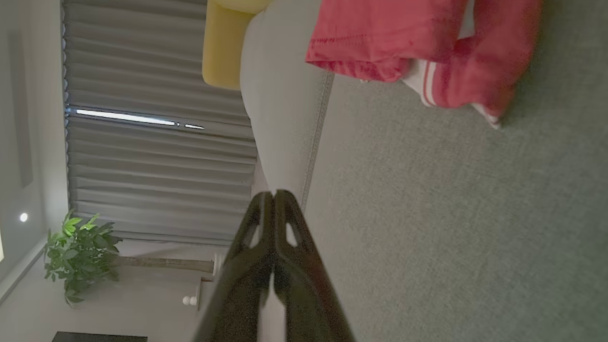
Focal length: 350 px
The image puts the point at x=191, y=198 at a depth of three hundred ninety centimetres.
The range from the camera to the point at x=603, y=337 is eleven centimetres.
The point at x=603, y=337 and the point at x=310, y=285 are eleven centimetres apart.
